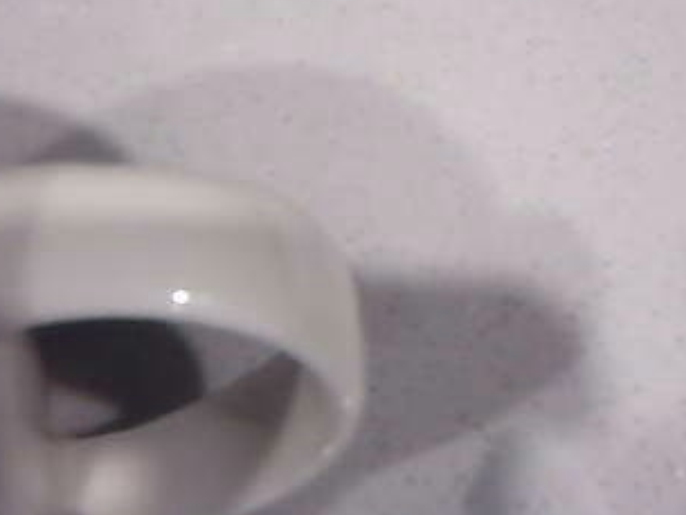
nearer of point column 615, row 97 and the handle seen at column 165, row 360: The handle seen at column 165, row 360
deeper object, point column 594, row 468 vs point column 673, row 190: Point column 673, row 190
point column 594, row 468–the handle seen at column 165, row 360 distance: 7.4 centimeters
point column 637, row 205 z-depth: 19.6 centimeters
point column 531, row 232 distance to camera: 19.2 centimeters
